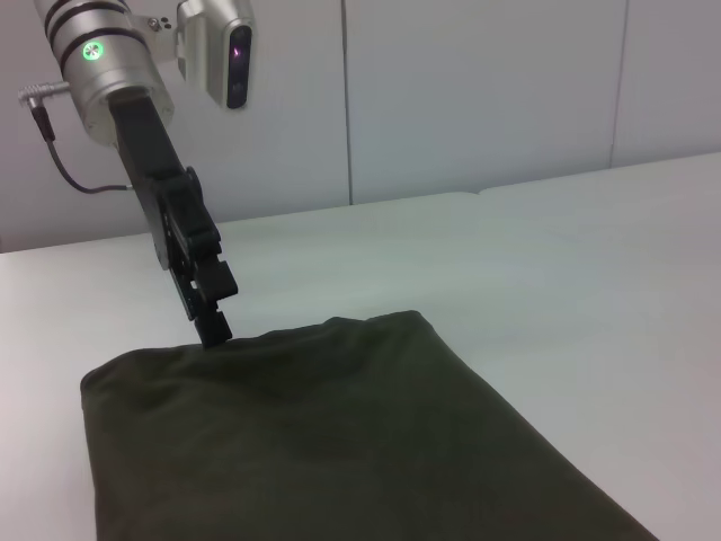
Depth reading at the surface at [94, 54]? ~410 mm
What distance is there between the surface at [266, 41] and the surface at [310, 179]? ~165 mm
Does the camera see the surface at [310, 179] at a greater distance than the surface at [593, 431]? yes
What's the camera-distance offset of the surface at [650, 374] beyond the surface at [198, 471]? ~82 mm
please estimate depth for the surface at [58, 312] ~568 mm
Camera distance of the surface at [266, 41]? ~761 mm
